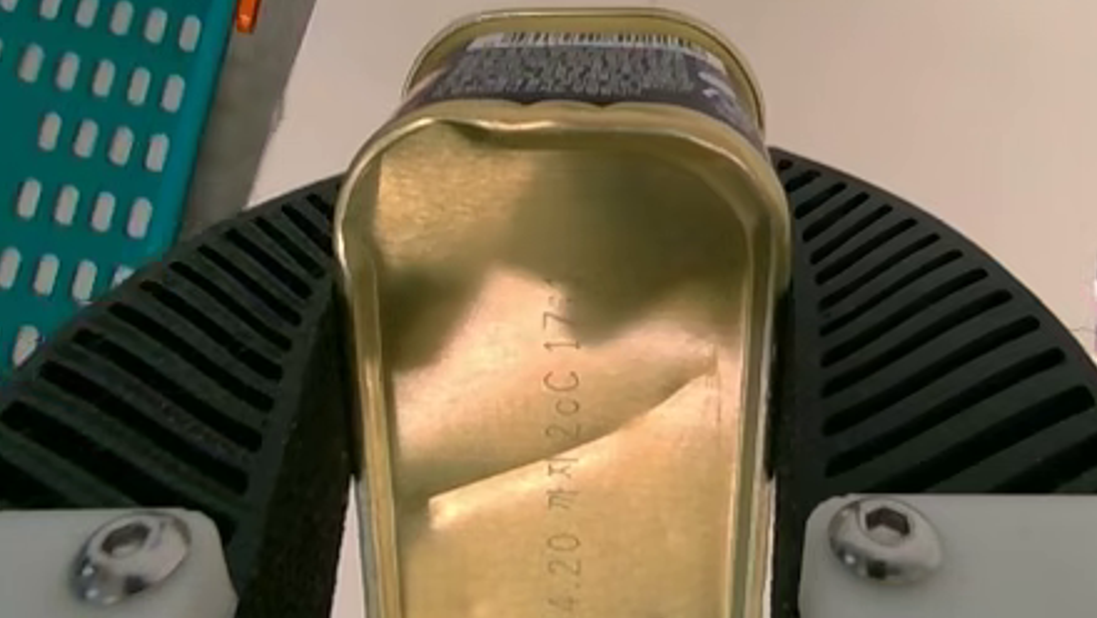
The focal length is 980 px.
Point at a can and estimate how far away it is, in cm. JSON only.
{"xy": [567, 225], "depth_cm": 10.1}
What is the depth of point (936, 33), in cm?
44.6
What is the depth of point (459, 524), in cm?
11.0
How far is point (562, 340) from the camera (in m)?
0.10
